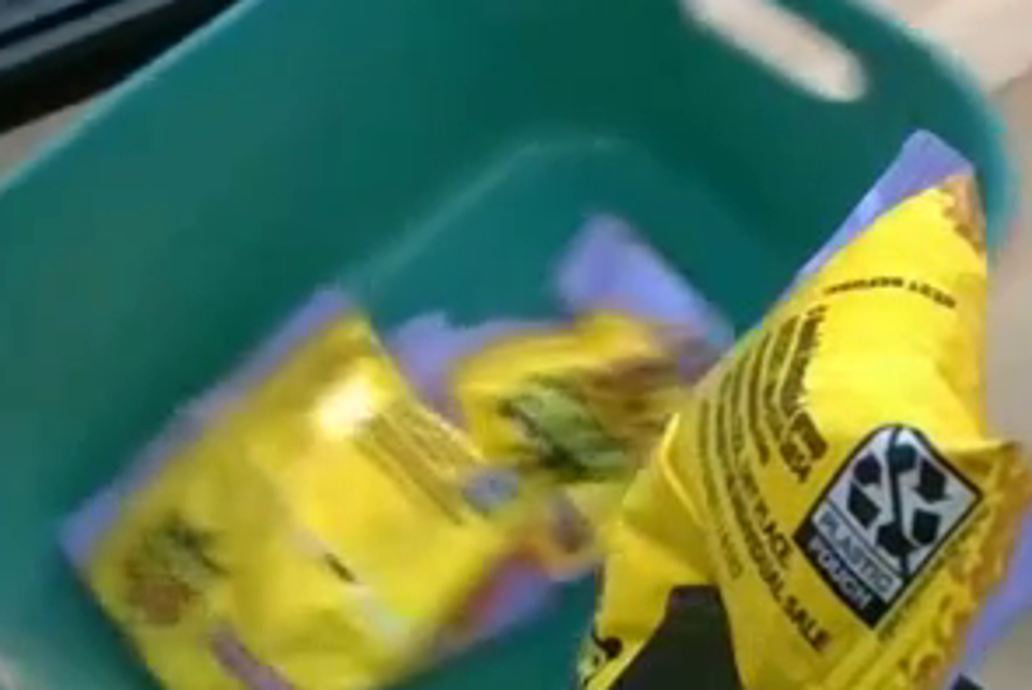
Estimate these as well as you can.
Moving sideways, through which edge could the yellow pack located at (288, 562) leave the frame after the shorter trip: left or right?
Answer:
left
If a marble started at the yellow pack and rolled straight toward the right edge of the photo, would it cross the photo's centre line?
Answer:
yes
